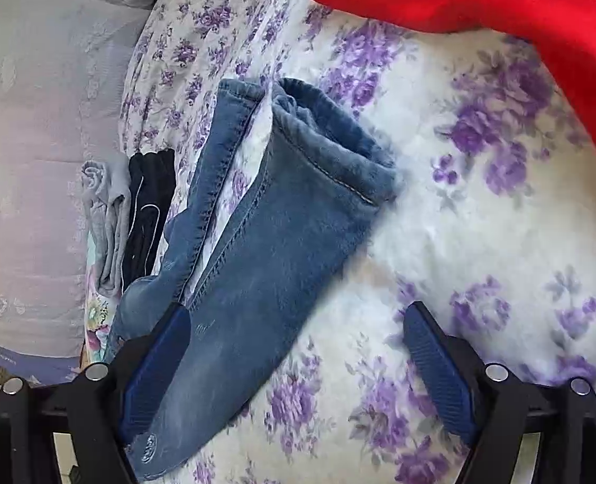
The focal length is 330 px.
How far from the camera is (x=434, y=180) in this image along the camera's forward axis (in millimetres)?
107

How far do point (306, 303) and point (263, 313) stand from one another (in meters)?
0.028

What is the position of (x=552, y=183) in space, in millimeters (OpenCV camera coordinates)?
(71, -15, 69)

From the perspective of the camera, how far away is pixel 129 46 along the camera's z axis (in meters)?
0.604

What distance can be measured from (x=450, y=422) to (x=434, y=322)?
3.3cm

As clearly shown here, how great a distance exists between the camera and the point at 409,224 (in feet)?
0.378

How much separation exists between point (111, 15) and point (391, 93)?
30.07 inches

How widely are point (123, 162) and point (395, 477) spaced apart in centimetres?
65.9

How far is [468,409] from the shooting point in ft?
0.207

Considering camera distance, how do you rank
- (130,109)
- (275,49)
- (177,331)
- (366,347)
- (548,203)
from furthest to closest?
1. (130,109)
2. (275,49)
3. (366,347)
4. (177,331)
5. (548,203)

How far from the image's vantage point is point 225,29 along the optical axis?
1.580 ft

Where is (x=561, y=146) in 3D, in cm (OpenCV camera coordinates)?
(7.5, -2.5, 6.7)

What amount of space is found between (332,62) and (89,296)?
0.808 m

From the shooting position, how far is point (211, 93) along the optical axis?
45.9cm

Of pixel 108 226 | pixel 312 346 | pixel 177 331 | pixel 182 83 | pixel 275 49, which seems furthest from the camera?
pixel 182 83

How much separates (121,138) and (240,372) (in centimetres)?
78.2

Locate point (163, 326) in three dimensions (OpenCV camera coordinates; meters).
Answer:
(-0.042, 0.027, 0.093)

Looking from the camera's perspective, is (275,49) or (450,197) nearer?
(450,197)

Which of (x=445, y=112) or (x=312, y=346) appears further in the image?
(x=312, y=346)

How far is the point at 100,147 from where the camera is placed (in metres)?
0.775

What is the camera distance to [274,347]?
17.0 centimetres

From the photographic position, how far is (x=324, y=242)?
142mm

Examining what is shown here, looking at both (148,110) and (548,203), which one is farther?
(148,110)
